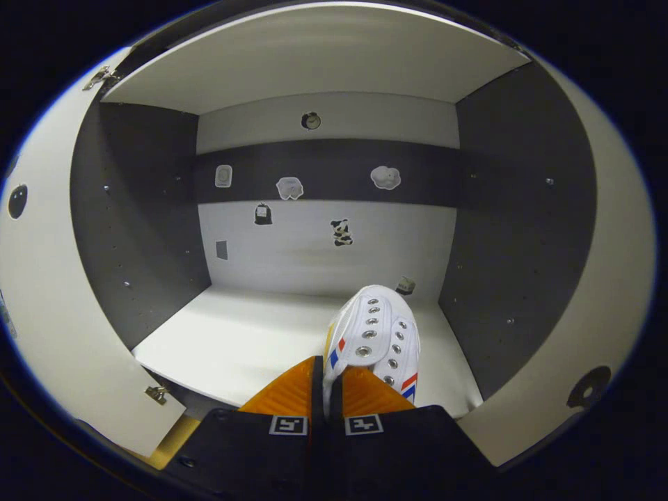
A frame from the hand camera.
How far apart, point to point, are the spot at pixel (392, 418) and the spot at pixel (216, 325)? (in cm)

Around 33.3 cm.

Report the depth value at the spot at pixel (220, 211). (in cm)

It's 39.3 cm away.

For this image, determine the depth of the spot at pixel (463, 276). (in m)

I'd say 0.308 m.

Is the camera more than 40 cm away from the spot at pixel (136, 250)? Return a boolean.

false

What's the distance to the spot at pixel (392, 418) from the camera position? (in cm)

Estimated at 6.0 cm.

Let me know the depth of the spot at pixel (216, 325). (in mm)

About 306 mm from the camera.

